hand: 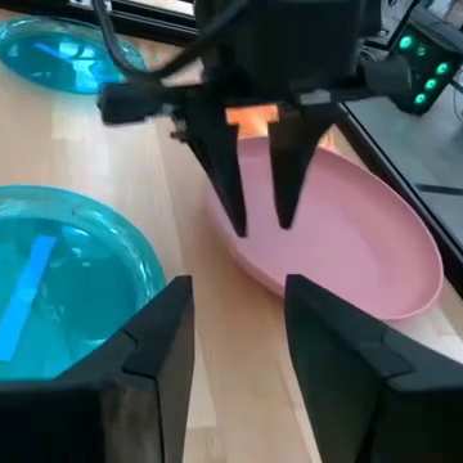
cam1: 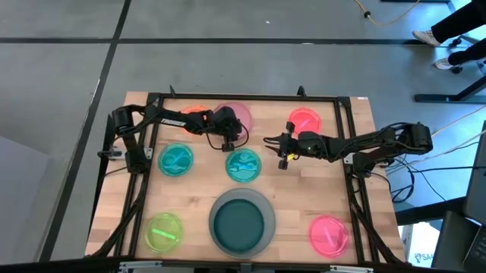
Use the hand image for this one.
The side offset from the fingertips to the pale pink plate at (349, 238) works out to 4.8 inches to the right.
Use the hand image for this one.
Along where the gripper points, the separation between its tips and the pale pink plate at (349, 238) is 9.5 inches.
